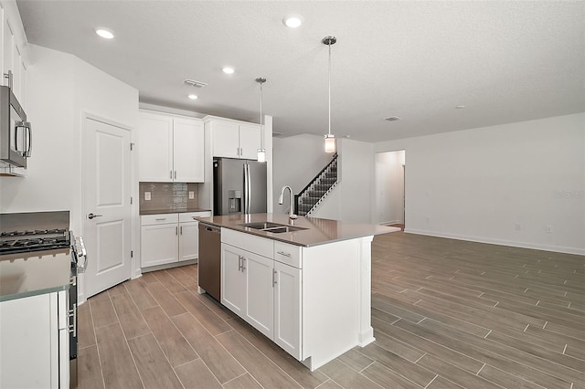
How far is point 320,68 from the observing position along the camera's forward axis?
3277mm

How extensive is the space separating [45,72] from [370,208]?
7.82 metres

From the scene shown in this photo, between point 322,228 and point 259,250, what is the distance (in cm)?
59

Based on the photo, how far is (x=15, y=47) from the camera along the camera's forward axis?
2.15 metres

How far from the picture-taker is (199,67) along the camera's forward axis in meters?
3.21

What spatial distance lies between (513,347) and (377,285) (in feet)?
5.05

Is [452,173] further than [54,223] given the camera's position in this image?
Yes

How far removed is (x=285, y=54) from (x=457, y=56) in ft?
5.75

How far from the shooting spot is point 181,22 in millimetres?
2340

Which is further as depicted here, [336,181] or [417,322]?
[336,181]

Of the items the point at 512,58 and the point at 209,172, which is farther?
the point at 209,172

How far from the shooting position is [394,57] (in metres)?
2.98

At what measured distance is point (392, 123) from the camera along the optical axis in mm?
6078

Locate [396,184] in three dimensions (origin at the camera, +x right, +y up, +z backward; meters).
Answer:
(3.50, 0.32, -9.71)

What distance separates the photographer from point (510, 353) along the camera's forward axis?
2.15 m

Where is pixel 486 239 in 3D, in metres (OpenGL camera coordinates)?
(4.35, -1.01, -6.44)

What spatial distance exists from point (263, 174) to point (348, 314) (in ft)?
10.7

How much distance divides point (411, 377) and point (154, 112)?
4.40 metres

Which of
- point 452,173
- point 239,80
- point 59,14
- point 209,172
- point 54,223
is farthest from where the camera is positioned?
point 452,173

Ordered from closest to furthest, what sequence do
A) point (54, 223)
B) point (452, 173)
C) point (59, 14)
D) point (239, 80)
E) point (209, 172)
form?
point (59, 14), point (54, 223), point (239, 80), point (209, 172), point (452, 173)

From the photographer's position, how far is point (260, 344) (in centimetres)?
228

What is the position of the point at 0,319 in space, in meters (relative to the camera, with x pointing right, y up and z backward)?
(-1.01, -0.43, -1.00)

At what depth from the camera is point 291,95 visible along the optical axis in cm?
422
